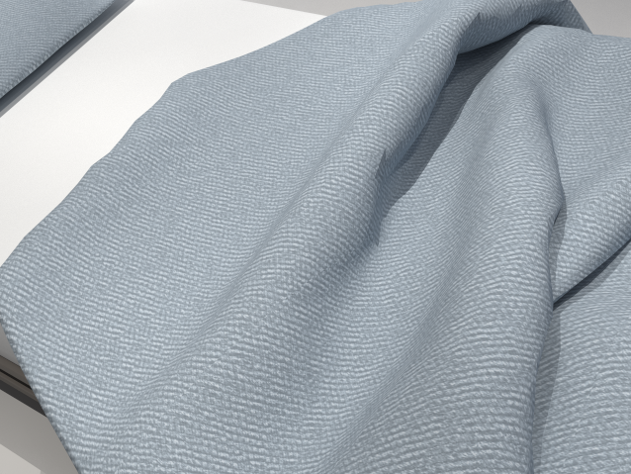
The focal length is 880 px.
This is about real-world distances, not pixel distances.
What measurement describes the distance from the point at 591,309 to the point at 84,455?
72 centimetres

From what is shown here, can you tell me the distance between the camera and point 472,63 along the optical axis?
5.50ft

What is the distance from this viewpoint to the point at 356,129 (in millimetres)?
1393

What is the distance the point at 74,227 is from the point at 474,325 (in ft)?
2.42

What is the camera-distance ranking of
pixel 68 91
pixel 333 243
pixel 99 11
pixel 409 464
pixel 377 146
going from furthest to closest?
pixel 99 11, pixel 68 91, pixel 377 146, pixel 333 243, pixel 409 464

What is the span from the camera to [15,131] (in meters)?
1.87

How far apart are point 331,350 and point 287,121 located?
585 mm

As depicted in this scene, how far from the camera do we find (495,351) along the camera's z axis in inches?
40.4

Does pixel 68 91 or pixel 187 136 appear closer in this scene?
pixel 187 136

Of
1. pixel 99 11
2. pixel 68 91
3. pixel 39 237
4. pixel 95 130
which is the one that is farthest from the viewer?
pixel 99 11

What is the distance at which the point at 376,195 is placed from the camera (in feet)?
4.44

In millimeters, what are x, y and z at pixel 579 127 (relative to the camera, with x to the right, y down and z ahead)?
(440, -183, 1477)

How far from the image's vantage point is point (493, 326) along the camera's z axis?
1.05 m

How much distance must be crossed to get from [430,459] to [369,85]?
0.89m

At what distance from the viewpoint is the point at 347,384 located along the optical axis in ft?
3.92

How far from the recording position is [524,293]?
1090mm

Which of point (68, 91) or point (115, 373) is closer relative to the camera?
point (115, 373)

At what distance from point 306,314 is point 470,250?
241 millimetres

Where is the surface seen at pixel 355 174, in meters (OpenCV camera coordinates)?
(0.06, -0.09, 1.33)

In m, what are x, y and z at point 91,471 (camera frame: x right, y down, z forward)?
(-0.31, 0.32, 1.19)

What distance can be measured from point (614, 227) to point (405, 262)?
0.99 ft

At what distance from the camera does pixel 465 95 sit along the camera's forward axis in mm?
1613
